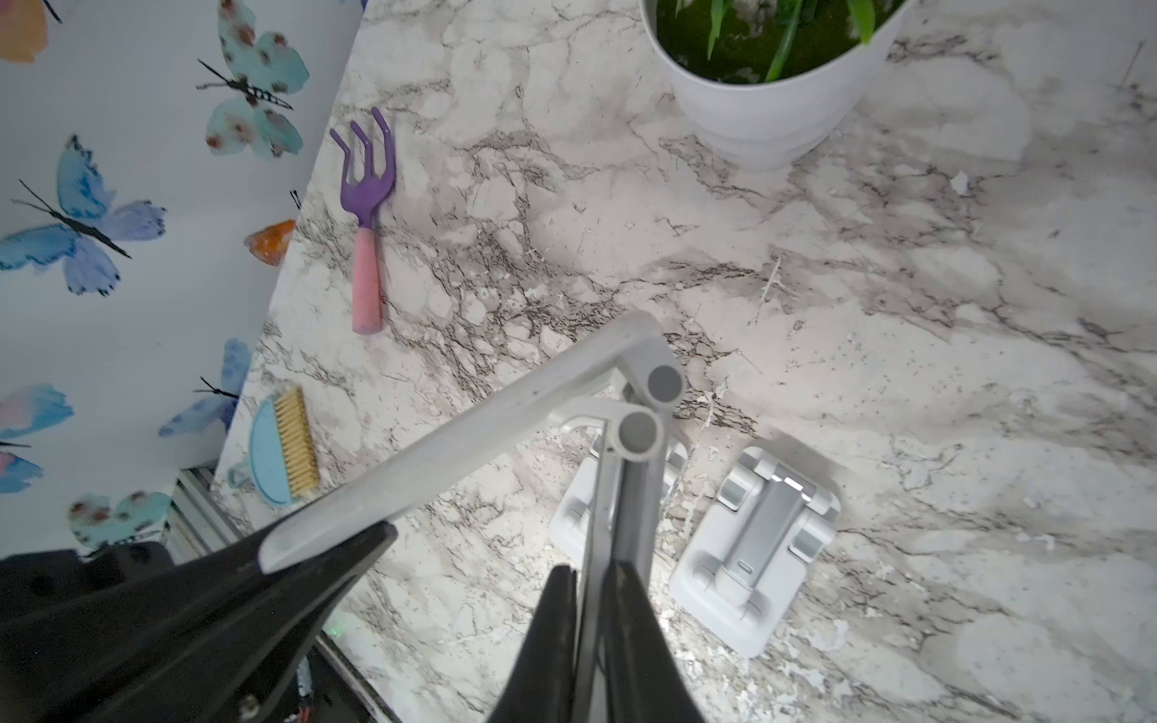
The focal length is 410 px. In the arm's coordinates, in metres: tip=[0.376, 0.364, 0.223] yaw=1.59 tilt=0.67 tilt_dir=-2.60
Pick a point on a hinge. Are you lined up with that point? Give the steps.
Hinge: at (638, 432)
Going straight down, the gripper lands at: (693, 465)
Gap right in the picture: about 0.014 m, after correcting for the viewing angle (in raw pixels, the point is left of the landing spot)
Gap up in the picture: about 0.035 m
Picture right, in the arm's axes = (cos(yaw), sin(yaw)) = (cos(1.59), sin(1.59)) = (-0.019, 1.000)
Picture up, in the arm's axes = (-sin(yaw), cos(yaw)) = (-1.000, -0.019)
Move = gap right * picture right + gap up * picture up = 0.014 * (-0.019, 1.000) + 0.035 * (-1.000, -0.019) = (-0.035, 0.013) m
Goal = tip + move = (0.376, 0.364) + (-0.035, 0.013) = (0.341, 0.377) m
Distance to move = sqrt((-0.035)^2 + 0.013^2) = 0.037 m
Lined up (within 0.02 m)? 0.037 >= 0.02, so no
